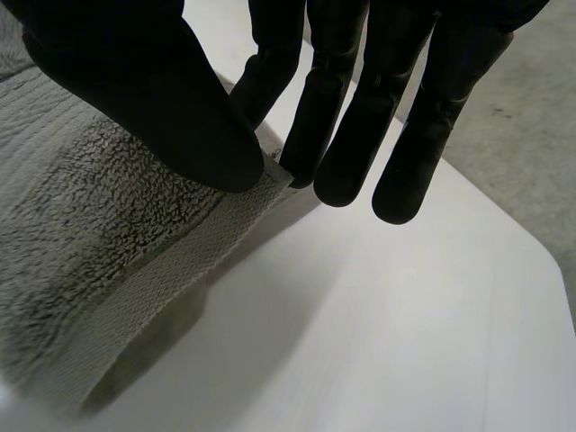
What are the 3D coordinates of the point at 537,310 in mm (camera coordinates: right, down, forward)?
(298, 114, 413)

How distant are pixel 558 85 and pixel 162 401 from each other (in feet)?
2.028

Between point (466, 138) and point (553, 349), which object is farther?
point (466, 138)

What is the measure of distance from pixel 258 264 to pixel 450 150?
19.41 inches

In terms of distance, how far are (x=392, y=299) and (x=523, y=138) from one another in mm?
425

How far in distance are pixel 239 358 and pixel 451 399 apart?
0.163 metres

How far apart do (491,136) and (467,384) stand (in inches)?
17.13

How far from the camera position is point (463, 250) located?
16.04 inches

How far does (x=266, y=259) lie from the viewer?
242mm

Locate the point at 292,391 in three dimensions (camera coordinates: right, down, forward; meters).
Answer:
(0.004, 0.097, 0.190)

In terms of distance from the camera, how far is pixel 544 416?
296 millimetres

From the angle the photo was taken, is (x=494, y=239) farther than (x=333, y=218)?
Yes

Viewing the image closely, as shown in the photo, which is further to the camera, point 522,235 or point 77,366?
point 522,235

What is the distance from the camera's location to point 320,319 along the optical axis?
0.233 metres

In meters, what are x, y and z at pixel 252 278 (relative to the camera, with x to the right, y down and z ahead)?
(-0.020, 0.041, 0.225)

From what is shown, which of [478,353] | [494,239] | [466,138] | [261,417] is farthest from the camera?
[466,138]

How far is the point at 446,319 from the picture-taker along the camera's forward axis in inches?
11.97

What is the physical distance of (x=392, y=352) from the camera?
0.810 ft

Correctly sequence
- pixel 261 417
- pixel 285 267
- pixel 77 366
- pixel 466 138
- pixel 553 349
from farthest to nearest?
pixel 466 138, pixel 553 349, pixel 285 267, pixel 261 417, pixel 77 366

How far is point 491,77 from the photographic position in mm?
532

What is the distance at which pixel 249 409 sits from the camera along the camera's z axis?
173 millimetres

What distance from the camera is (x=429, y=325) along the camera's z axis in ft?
0.941

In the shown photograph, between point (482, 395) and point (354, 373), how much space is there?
0.413 ft
